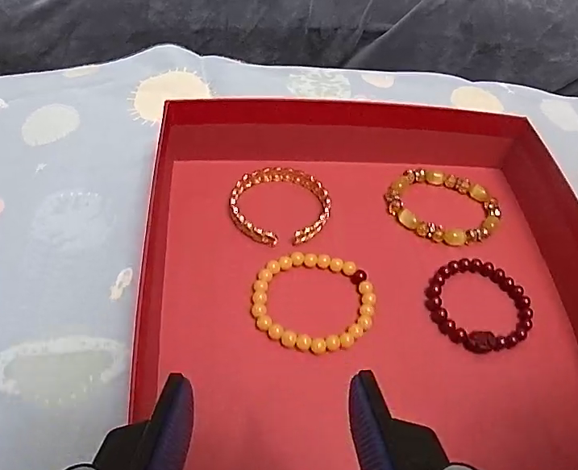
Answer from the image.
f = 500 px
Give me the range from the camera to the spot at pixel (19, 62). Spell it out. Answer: Seventy-two centimetres.
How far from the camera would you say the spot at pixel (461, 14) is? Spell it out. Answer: Seventy-nine centimetres.
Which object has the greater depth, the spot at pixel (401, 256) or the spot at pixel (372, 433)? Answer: The spot at pixel (401, 256).
